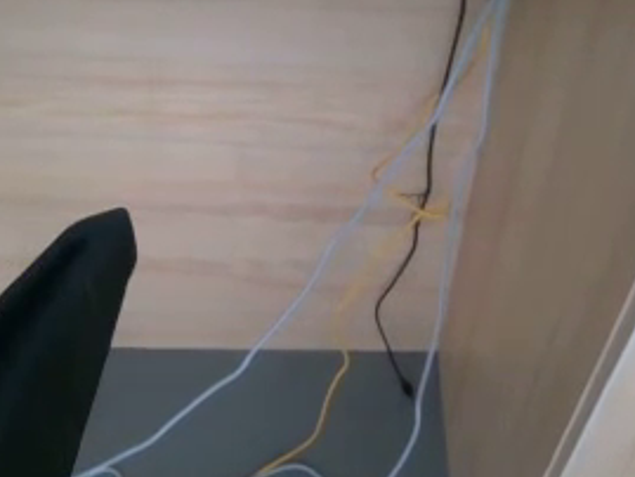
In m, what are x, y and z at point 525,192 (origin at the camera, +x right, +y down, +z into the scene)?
(0.204, -0.044, 0.756)

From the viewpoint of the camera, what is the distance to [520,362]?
0.750 meters

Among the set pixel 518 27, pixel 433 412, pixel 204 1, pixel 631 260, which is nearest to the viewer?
pixel 631 260

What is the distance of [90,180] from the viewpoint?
1077 millimetres

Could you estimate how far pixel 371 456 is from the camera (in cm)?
117.8

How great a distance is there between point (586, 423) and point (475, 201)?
1.484ft

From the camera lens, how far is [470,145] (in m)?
0.985

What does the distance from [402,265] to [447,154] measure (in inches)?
8.70

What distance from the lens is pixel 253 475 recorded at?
1.170 metres

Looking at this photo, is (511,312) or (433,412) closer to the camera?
(511,312)

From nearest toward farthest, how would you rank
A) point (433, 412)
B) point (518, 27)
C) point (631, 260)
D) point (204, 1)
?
1. point (631, 260)
2. point (518, 27)
3. point (204, 1)
4. point (433, 412)

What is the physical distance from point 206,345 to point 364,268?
1.050ft

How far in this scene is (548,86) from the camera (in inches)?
26.79

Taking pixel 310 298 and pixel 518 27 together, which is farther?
pixel 310 298

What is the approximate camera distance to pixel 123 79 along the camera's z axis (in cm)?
96.4

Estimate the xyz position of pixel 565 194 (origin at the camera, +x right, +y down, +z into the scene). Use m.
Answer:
(0.201, -0.035, 0.625)

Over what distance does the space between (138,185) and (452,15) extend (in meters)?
0.469

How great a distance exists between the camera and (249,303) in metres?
1.236

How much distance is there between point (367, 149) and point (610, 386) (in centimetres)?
54.4

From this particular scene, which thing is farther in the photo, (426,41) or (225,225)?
(225,225)

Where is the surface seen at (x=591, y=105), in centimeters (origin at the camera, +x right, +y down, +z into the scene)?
(20.3, -9.8, 57.1)

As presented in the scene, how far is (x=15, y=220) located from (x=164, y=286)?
225mm

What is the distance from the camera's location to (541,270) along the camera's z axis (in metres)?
0.692
